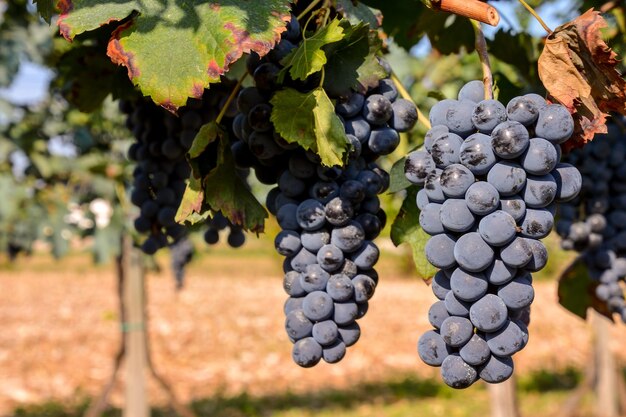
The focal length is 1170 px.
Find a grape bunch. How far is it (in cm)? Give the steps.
Position in the image: (321, 202)
Edges: (294, 19), (333, 361)
Size in the image = √((333 - 294)² + (361 - 19)²) = 344 px
True size ≈ 16.7 cm
Depth = focal length · true size / size in the image = 1170 · 16.7 / 344 = 56.8 cm
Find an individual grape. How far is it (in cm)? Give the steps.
Position in the image: (507, 339)
Edges: (489, 347), (527, 332)
Size in the image = √((527 - 489)² + (347 - 332)²) = 41 px
True size ≈ 1.7 cm
Depth = focal length · true size / size in the image = 1170 · 1.7 / 41 = 48.5 cm
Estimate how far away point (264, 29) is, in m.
0.516
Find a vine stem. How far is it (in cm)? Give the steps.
Position in the image: (483, 59)
Edges: (475, 20), (491, 99)
Size in the image = √((491 - 475)² + (99 - 20)²) = 81 px
True size ≈ 3.6 cm
Depth = focal length · true size / size in the image = 1170 · 3.6 / 81 = 52.0 cm
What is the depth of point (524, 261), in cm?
48.6
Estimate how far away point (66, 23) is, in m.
0.513
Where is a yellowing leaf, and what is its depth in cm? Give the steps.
Position in the image: (310, 123)
Edges: (277, 92), (343, 154)
Size in the image = √((343 - 277)² + (154 - 92)²) = 91 px
True size ≈ 4.2 cm
Depth = focal length · true size / size in the image = 1170 · 4.2 / 91 = 54.0 cm
